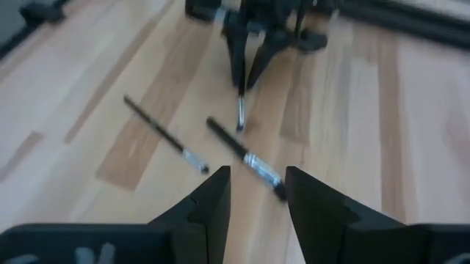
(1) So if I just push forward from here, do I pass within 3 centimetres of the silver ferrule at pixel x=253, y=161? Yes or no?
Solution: no
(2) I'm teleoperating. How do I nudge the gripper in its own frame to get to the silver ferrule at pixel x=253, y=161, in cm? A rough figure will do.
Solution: 1 to the right / 7 down / 15 forward
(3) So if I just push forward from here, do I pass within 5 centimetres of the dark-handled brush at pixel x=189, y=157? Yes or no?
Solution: no
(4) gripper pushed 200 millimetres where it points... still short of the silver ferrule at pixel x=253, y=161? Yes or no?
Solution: no
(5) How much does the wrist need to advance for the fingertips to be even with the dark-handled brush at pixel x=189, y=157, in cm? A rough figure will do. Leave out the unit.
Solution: 15
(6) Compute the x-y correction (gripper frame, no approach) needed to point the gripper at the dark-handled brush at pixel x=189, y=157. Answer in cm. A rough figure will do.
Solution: 6 to the left / 6 down
